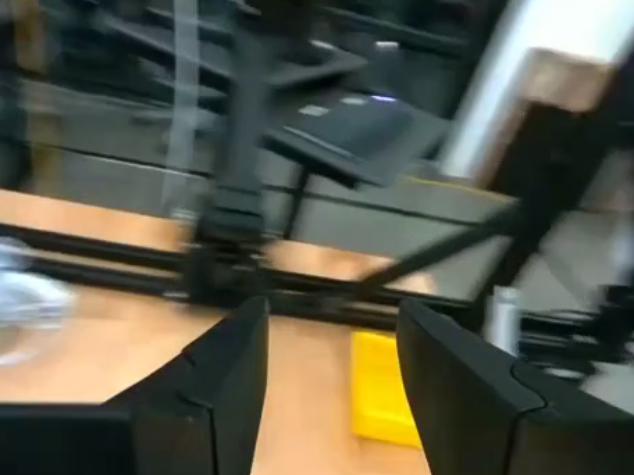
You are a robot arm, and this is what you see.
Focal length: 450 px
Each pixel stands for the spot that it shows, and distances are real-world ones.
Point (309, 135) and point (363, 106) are 0.297 m apart.
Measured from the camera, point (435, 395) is 0.085 m away.
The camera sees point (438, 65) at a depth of 2.922 m.
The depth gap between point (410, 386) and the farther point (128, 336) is 0.418 m.
